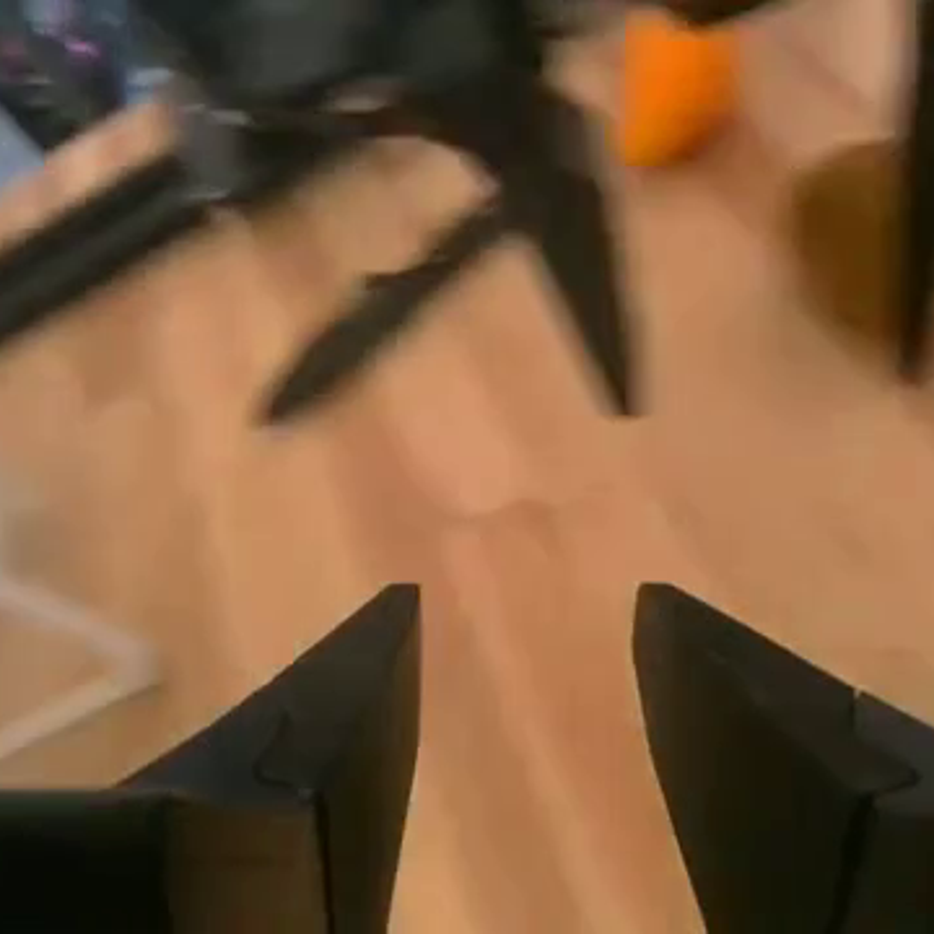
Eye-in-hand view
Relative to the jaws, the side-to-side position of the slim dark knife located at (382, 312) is 5 cm to the left.
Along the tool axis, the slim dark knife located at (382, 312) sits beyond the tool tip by 33 cm.
